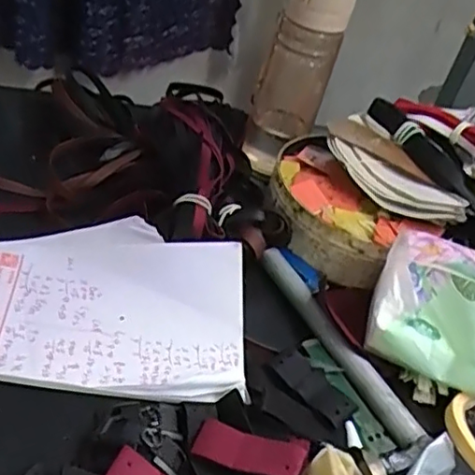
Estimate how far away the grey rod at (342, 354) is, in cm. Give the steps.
Endpoints: (263, 252), (415, 442)
Actual span ≈ 19.0 cm
Span in pixels = √((415 − 263)² + (442 − 252)²) = 243 px
Focal length ≈ 630 px
Distance from the camera = focal length × actual span / span in pixels = 630 × 19.0 / 243 = 49.3 cm
